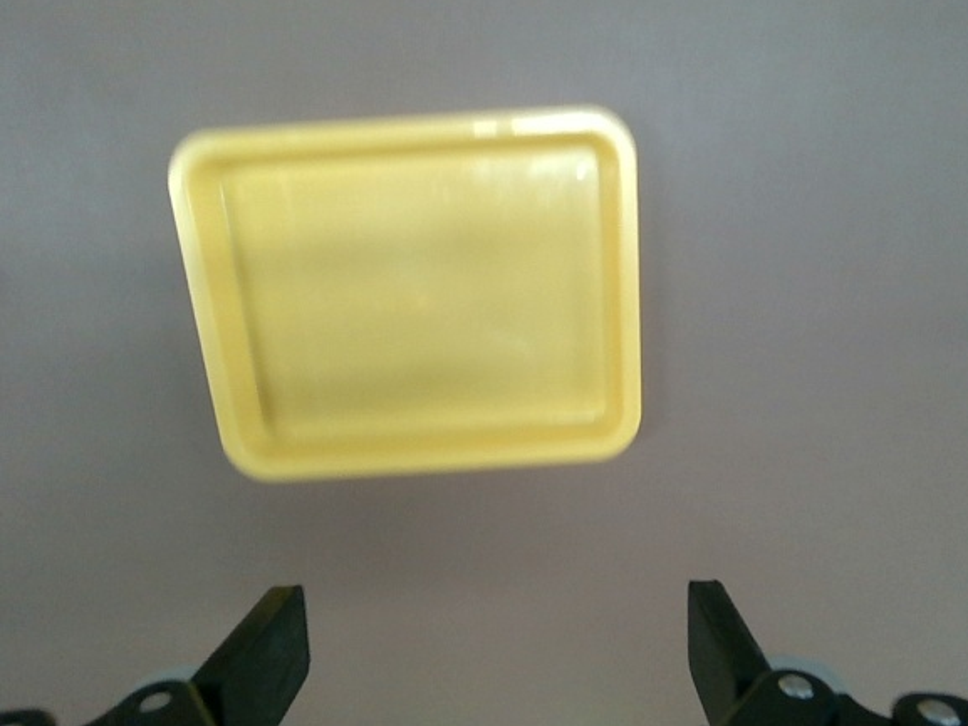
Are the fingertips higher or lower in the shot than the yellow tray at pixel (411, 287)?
lower

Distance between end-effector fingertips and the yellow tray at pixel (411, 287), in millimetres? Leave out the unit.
376

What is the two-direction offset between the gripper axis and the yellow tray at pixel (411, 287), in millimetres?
87 to the left, 74 up

